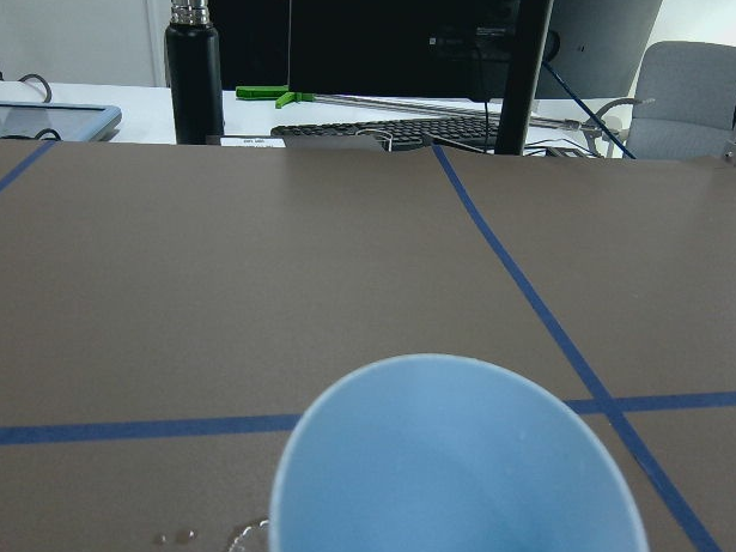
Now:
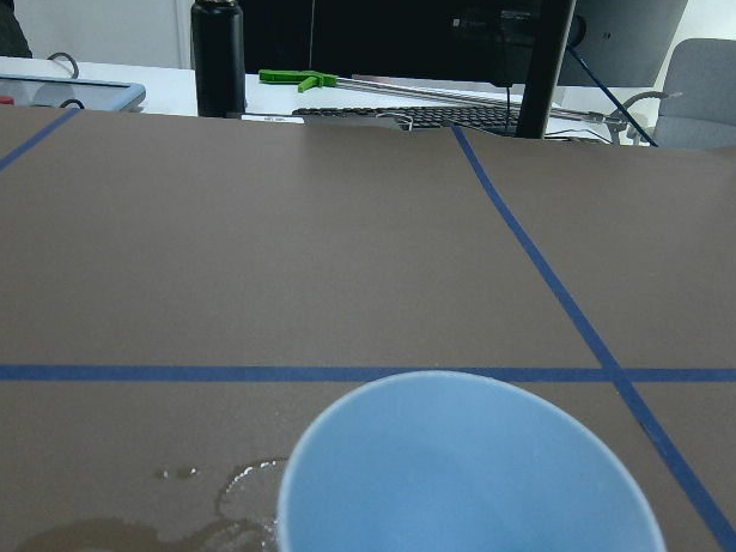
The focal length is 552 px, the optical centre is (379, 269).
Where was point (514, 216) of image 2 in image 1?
[498, 239]
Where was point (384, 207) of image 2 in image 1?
[370, 235]
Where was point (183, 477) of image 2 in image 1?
[182, 541]
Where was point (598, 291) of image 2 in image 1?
[586, 316]
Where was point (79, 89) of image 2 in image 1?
[52, 113]
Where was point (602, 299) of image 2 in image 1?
[590, 325]
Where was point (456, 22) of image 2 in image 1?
[432, 40]
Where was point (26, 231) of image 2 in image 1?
[7, 278]
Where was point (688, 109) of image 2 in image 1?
[661, 111]
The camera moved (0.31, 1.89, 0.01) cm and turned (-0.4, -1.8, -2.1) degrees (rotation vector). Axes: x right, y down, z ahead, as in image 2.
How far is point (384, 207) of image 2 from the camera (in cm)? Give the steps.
Match in image 1: (370, 235)
Lens distortion: small
Without the rotation = (370, 235) rotated by (0.4, 1.8, 2.1) degrees = (389, 231)
Shift in y = 231 - 207 = 24 px
Pixels from centre = 231 - 269 = -38 px
Depth = (focal length * move down - pixels from centre * move ahead) / shift = (552 * 1.89 - (-38) * 0.01) / 24 = (1043.28 - (-0.38)) / 24 = 1043.66 / 24 = 43.5 cm
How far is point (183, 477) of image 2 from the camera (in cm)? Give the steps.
Match in image 1: (182, 541)
Lens distortion: small
Without the rotation = (182, 541) rotated by (0.4, 1.8, 2.1) degrees = (192, 526)
Shift in y = 526 - 477 = 49 px
Pixels from centre = 526 - 269 = 257 px
Depth = (focal length * move down - pixels from centre * move ahead) / shift = (552 * 1.89 - 257 * 0.01) / 49 = (1043.28 - 2.57) / 49 = 1040.71 / 49 = 21.2 cm
